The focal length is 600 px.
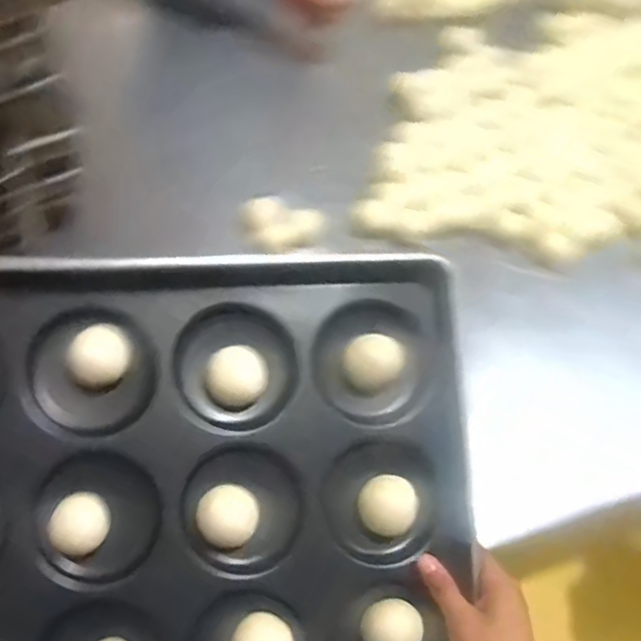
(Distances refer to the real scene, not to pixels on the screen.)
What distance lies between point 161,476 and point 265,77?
0.81 meters

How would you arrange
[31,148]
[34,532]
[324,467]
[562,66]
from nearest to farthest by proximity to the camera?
[34,532], [324,467], [31,148], [562,66]

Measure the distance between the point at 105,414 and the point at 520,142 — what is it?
0.73 metres

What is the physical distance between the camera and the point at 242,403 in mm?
474

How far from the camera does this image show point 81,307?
1.461ft

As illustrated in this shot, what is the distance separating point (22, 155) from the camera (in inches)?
25.39

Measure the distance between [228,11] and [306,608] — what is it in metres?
0.93

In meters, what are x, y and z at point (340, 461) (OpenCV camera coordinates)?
(0.014, 0.117, 0.484)

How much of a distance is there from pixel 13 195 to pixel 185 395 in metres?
0.38

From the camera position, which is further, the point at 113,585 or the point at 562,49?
the point at 562,49

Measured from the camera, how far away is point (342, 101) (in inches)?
43.06

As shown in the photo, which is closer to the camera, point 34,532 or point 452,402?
point 34,532

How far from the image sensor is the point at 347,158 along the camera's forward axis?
1.12 meters

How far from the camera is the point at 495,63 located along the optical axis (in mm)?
1045

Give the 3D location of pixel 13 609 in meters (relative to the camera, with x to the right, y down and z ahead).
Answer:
(-0.229, 0.214, 0.386)

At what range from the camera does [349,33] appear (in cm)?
105.4

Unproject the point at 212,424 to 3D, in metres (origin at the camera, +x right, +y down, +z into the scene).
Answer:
(-0.087, 0.083, 0.459)

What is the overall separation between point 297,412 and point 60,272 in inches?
8.48

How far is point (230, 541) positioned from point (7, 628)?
0.592 feet

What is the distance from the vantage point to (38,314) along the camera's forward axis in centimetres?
43.2

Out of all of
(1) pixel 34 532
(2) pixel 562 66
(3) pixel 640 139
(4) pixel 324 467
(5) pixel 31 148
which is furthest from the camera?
(2) pixel 562 66

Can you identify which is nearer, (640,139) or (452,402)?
(452,402)

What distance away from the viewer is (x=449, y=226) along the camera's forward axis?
0.86 metres
